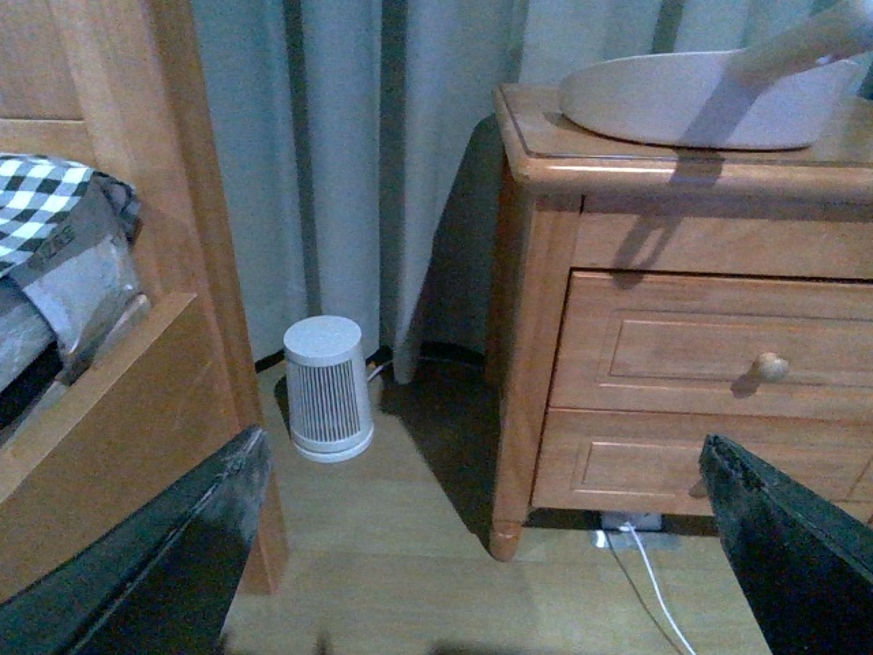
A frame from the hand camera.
<question>As the camera sees it, how much left or right, up or down, and forward or back does the small white ribbed appliance at (329, 401) need to travel to get to the beige handle at (771, 367)? In m, please.</question>
<answer>right 0.449m, then up 0.071m, then back 0.344m</answer>
<question>Assuming the small white ribbed appliance at (329, 401) stays put, should the beige plastic dustpan at (768, 96) be carried down or up in the picture to reach it?</question>
<answer>down</answer>
<question>So to get the beige plastic dustpan at (768, 96) to the small white ribbed appliance at (329, 401), are we moving it closer to the camera or farther from the camera?</question>
<answer>farther</answer>
<question>Is the small white ribbed appliance at (329, 401) less wide than 0.2m?</question>
<answer>yes</answer>
<question>Toward which side of the frame must the beige plastic dustpan at (768, 96) be moved to get to the small white ribbed appliance at (329, 401)? Say left or right.</question>
<answer>left</answer>
